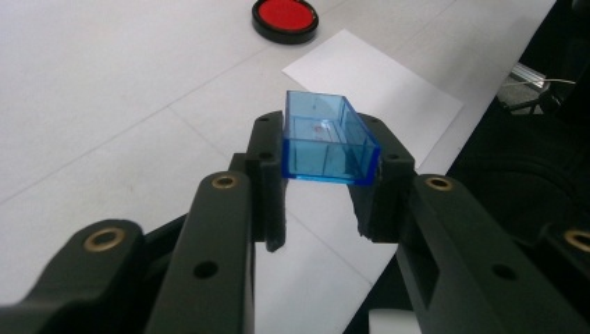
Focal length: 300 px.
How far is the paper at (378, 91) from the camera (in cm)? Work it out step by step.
Real size: about 14.8 cm
Endpoints: (316, 47), (440, 136)
Size in pixels = sqrt((440 - 316)^2 + (136 - 47)^2) = 153 px
Distance from the camera = focal length * real size / size in pixels = 300 * 14.8 / 153 = 29.0 cm
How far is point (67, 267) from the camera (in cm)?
5.0
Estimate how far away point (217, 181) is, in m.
0.078
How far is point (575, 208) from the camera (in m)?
0.236
